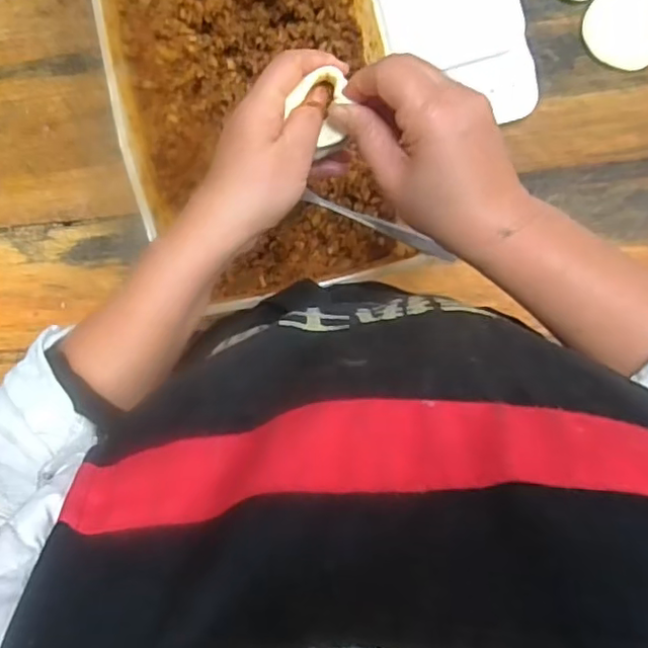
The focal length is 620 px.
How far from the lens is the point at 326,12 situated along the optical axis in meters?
0.524

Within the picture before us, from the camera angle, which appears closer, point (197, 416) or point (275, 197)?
point (197, 416)

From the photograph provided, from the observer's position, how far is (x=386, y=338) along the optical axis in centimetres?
26.1

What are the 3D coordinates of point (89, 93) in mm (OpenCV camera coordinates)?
(-233, -229, 567)

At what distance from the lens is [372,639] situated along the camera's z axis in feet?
0.495

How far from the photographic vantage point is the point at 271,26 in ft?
1.737

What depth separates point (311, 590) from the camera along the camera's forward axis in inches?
6.75

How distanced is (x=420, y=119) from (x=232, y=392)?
0.171 m

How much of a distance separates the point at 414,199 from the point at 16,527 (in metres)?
0.244

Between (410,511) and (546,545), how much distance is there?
3.5cm

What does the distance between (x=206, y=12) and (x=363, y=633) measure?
0.494 m

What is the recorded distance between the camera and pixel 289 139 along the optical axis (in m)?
0.339

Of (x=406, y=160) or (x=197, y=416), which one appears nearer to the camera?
(x=197, y=416)

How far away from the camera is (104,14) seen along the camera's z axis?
1.532 ft

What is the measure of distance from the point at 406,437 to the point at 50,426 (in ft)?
0.595

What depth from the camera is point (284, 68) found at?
0.342 meters

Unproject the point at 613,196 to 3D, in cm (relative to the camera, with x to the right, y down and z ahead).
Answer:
(25.8, -12.1, 61.5)

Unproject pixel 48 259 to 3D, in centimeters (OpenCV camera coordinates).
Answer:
(-27.5, -6.5, 57.2)

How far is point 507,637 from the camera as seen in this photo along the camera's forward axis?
6.01 inches

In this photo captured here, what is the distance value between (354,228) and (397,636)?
41.9cm

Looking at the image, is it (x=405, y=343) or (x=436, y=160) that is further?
(x=436, y=160)
